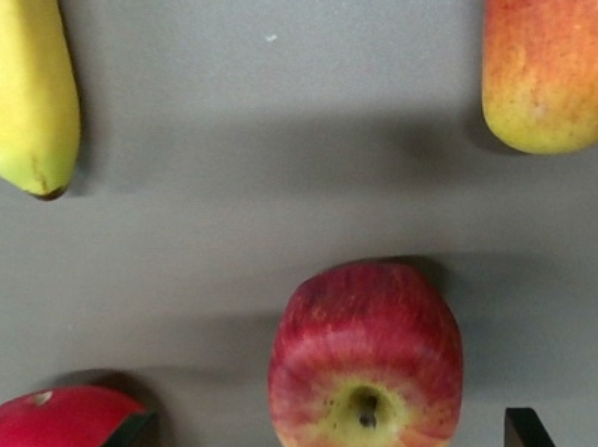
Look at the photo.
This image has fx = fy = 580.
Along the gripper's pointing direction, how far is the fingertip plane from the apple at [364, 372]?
The apple at [364, 372]: 0.4 in.
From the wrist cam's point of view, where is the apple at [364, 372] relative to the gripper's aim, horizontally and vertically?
It needs 0.3 in right and 0.4 in up.
